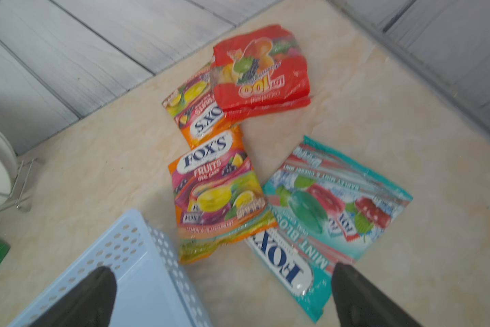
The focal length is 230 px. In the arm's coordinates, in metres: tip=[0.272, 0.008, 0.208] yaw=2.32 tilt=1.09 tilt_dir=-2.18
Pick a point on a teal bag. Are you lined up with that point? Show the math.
Teal bag: at (309, 204)
Where the gripper would land if lowered vertically: (292, 290)
Error right in the image ≈ 0.032 m
Error up in the image ≈ 0.080 m
Image right, in the arm's axes = (cos(yaw), sin(yaw)) = (cos(2.32), sin(2.32)) = (-0.681, 0.732)
Image up, in the arm's axes = (-sin(yaw), cos(yaw)) = (-0.732, -0.681)
Move = error right × image right + error up × image up = 0.032 × (-0.681, 0.732) + 0.080 × (-0.732, -0.681) = (-0.080, -0.031) m
New position = tip + move = (0.272, 0.008) + (-0.080, -0.031) = (0.192, -0.023) m
Distance to move = √((-0.080)² + (-0.031)²) = 0.086 m
Lined up (within 0.02 m)? 0.086 ≥ 0.02, so no
